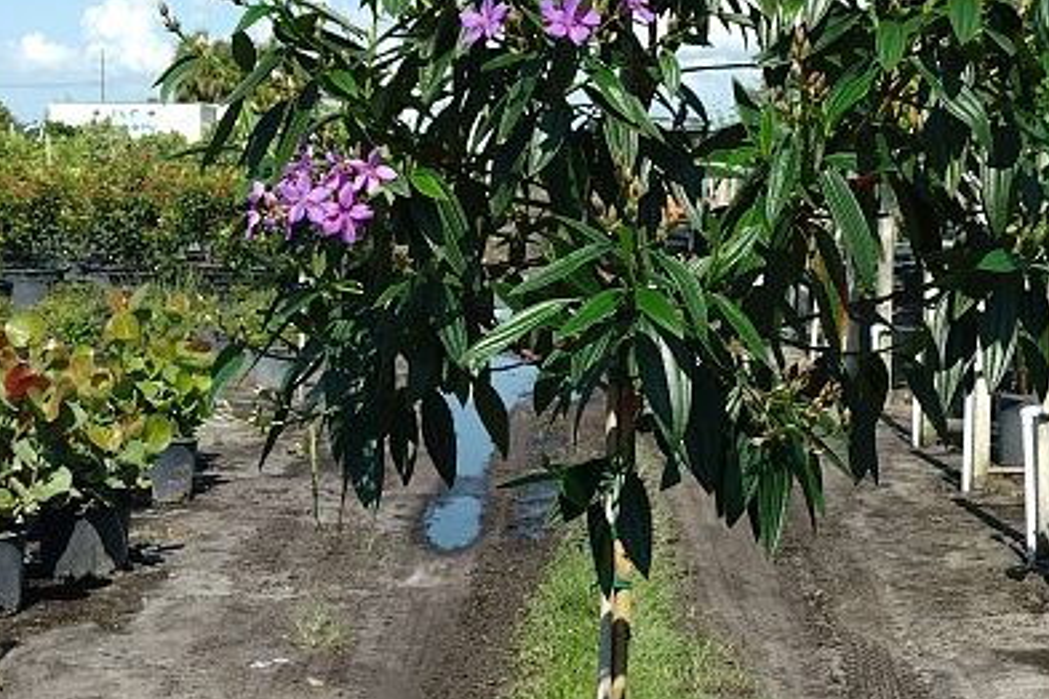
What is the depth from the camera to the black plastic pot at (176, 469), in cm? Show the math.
Edge pixels: (173, 441), (173, 506)
True size parallel to the image plane ~ 38.8 cm
Size in the image = 506 - 441 = 65 px
Focal length ~ 2040 px
Distance = focal length * true size / size in the image = 2040 * 38.8 / 65 = 1217.7 cm
